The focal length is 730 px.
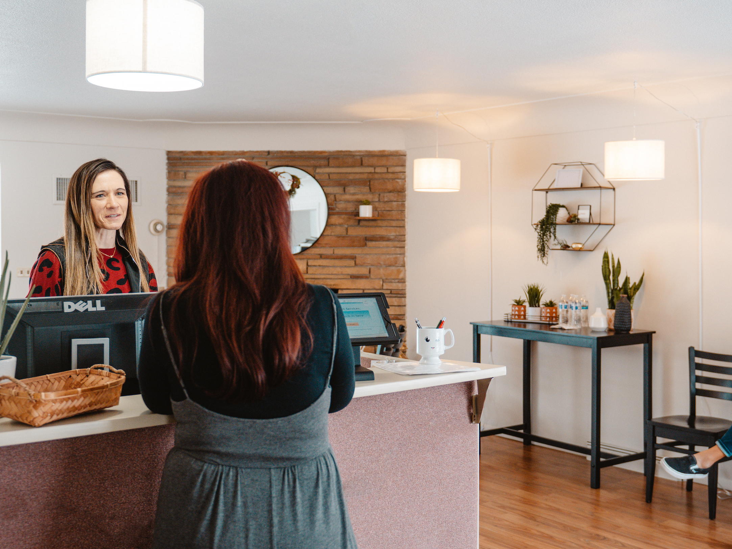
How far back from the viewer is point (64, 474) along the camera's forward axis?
170 centimetres

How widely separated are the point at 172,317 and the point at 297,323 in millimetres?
255

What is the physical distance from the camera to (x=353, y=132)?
587 centimetres

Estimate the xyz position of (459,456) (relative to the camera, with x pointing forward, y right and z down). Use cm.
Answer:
(257, 33, 64)

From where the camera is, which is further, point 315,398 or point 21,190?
point 21,190

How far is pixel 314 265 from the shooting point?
5.94 m

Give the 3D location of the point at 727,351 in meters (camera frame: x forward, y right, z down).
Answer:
(4.23, 2.08, 0.44)

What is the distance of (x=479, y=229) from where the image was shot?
5.50 metres

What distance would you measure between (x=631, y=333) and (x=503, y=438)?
4.75 ft

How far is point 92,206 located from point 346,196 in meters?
3.56

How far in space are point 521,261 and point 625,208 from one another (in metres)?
0.85

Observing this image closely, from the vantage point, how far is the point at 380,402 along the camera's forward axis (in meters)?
2.31

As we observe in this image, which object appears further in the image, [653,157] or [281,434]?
[653,157]

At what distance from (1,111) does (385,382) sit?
4.45 metres

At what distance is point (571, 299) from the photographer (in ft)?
15.4

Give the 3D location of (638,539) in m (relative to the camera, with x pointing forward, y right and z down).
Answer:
(3.38, 1.26, 1.23)

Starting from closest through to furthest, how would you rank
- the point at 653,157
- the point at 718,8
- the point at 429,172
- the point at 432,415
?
the point at 432,415 → the point at 718,8 → the point at 653,157 → the point at 429,172

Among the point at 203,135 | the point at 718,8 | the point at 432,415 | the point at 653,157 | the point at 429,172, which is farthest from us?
the point at 203,135

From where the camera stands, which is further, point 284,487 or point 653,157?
point 653,157

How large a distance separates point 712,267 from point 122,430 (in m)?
3.65

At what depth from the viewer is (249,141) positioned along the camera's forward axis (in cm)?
590

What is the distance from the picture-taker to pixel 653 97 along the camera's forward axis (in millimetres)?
4418

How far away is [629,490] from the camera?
13.6 feet
